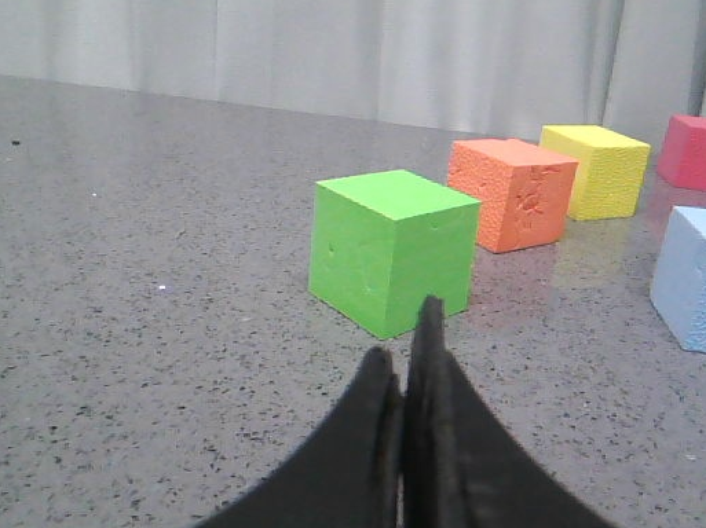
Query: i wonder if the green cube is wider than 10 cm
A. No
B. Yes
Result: A.
